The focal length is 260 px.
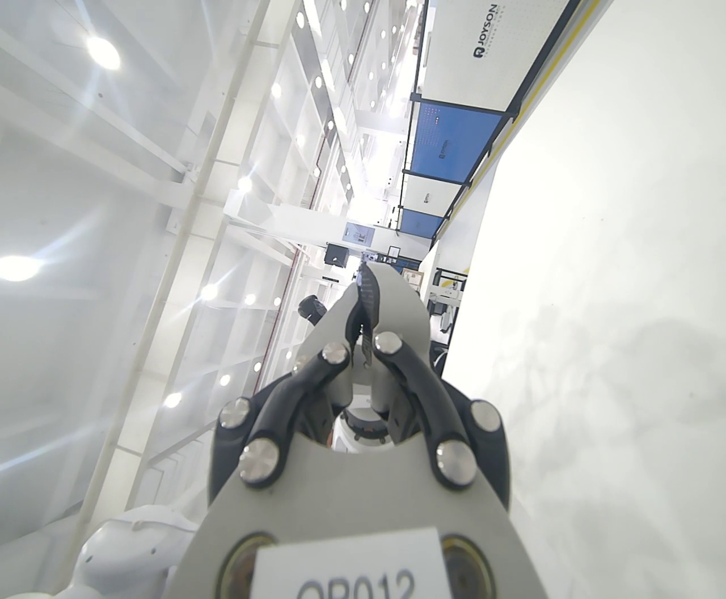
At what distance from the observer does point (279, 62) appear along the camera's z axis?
11.008 ft

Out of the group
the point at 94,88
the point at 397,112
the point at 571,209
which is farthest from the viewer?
the point at 397,112

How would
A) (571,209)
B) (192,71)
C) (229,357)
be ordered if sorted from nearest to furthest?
(571,209) → (192,71) → (229,357)

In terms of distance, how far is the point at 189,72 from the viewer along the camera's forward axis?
9.494 ft

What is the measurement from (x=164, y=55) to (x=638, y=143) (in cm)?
415.7

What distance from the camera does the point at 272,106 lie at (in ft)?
12.007

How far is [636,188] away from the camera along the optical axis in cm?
19.7

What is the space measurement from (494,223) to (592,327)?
1.032ft

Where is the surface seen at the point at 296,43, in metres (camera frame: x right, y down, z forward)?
(-1.259, -3.452, 3.695)

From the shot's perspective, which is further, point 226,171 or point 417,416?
point 226,171

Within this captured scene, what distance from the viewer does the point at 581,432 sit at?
0.196 metres

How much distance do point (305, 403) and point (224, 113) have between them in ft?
13.896

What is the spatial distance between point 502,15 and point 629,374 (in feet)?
8.140

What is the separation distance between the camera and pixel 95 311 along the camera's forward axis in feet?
8.952

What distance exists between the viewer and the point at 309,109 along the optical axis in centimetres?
438.2

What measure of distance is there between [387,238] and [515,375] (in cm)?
366.8

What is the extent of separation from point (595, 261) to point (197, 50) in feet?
14.407

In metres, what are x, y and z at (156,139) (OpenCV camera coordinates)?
(-2.503, -1.562, 2.803)

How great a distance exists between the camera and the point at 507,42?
71.72 inches

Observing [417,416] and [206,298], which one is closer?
[417,416]

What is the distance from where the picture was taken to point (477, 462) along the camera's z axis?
0.205 ft

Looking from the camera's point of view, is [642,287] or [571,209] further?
[571,209]

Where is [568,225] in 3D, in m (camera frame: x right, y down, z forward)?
(0.197, -0.058, 0.267)
